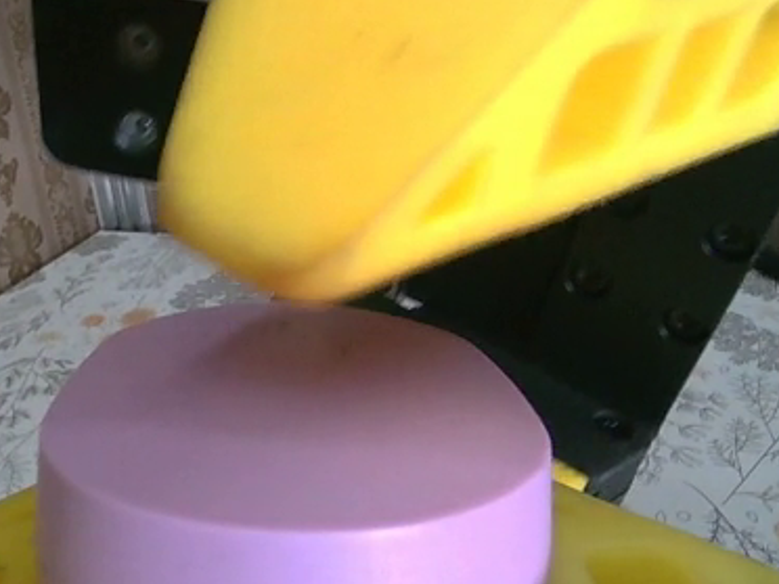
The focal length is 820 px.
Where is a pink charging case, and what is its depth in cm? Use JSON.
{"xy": [296, 503], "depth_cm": 4.8}
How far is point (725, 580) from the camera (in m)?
0.06
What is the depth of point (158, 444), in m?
0.06
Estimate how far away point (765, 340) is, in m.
0.52
